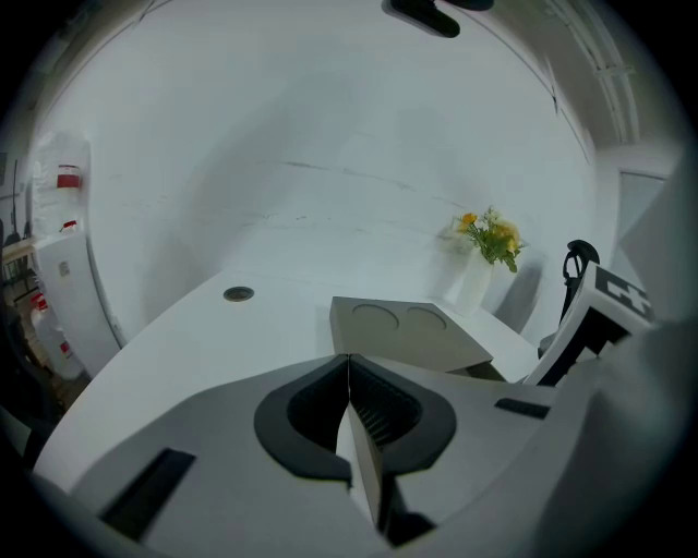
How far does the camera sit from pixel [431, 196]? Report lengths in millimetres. 403 mm
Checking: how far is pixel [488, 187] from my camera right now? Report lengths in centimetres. 41.1 cm
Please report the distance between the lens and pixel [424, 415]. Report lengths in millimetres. 46 mm
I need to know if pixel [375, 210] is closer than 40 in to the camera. Yes
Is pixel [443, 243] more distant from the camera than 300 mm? Yes
